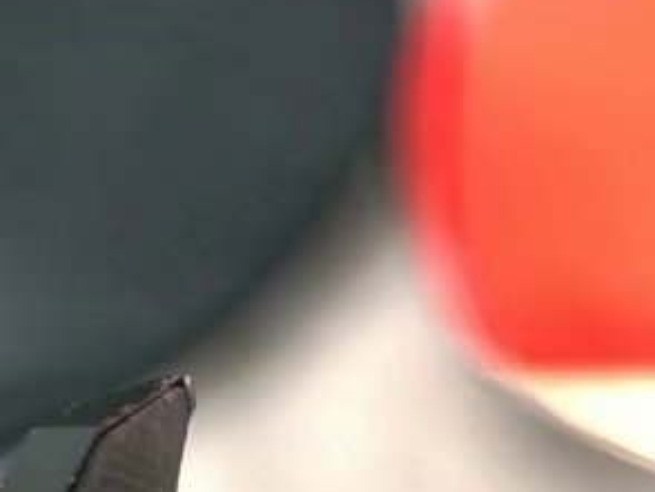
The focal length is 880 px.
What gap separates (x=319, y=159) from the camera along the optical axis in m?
0.209

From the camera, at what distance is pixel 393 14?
0.744ft

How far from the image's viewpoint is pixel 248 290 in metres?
0.195

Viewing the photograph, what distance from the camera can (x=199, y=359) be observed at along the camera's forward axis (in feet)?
0.619

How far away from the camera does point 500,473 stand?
171mm

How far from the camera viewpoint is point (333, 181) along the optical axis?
20.6 centimetres

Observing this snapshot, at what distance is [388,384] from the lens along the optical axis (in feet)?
0.597

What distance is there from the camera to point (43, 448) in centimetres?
7.8

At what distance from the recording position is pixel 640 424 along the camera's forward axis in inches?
6.57

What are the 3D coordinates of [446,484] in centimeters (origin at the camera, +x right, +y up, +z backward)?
(2.4, -4.8, -17.1)
